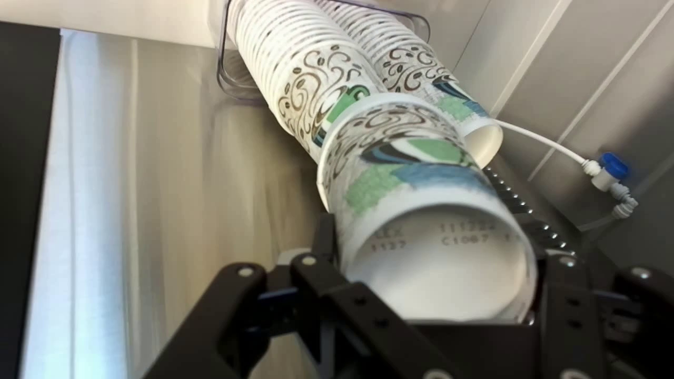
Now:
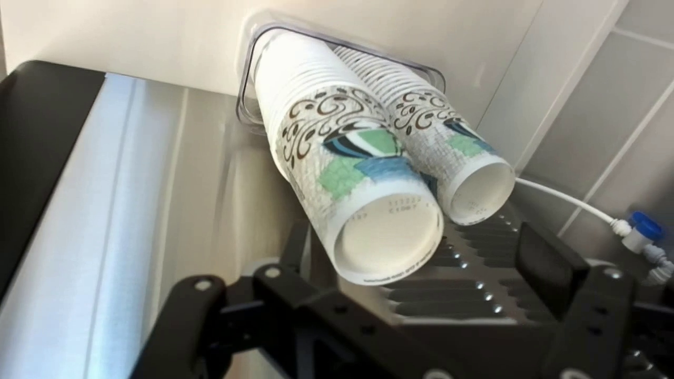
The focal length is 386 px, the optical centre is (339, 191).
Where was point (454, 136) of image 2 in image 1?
[444, 98]
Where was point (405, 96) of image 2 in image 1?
[392, 52]
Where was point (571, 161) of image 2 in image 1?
[547, 103]
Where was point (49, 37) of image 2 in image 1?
out of view
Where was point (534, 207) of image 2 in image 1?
[511, 148]
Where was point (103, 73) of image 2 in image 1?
[57, 30]
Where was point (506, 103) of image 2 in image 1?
[486, 41]
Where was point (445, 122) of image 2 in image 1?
[434, 82]
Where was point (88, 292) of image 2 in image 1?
[103, 291]
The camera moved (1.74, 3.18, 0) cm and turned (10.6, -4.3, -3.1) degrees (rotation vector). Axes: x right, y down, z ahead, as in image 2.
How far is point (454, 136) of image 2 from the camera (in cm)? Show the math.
In image 1: (444, 98)
Lens distortion: small
Without the rotation = (444, 98) rotated by (-10.6, 4.3, 3.1) degrees = (476, 176)
Disparity in y = 176 - 136 = 40 px
Pixels from centre = 176 - 191 = -15 px
Depth = (focal length * move down - pixels from centre * move ahead) / disparity = (386 * 3.18 - (-15) * 0) / 40 = (1227.48 - 0) / 40 = 1227.48 / 40 = 30.7 cm
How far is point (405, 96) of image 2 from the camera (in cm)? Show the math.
In image 1: (392, 52)
Lens distortion: small
Without the rotation = (392, 52) rotated by (-10.6, 4.3, 3.1) degrees = (424, 131)
Disparity in y = 131 - 96 = 35 px
Pixels from centre = 131 - 191 = -60 px
Depth = (focal length * move down - pixels from centre * move ahead) / disparity = (386 * 3.18 - (-60) * 0) / 35 = (1227.48 - 0) / 35 = 1227.48 / 35 = 35.1 cm
